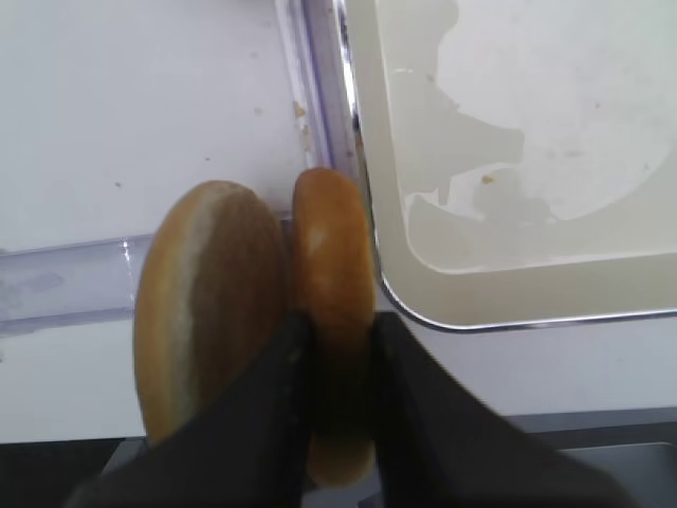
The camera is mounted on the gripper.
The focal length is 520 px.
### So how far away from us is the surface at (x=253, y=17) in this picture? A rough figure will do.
About 17 centimetres.

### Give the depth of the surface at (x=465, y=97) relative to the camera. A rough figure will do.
About 17 centimetres.

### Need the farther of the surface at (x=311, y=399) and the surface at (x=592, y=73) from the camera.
The surface at (x=592, y=73).

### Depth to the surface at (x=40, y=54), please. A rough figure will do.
About 18 centimetres.

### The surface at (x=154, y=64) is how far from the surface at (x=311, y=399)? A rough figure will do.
About 13 centimetres.

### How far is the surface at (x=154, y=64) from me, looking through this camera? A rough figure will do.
About 18 centimetres.

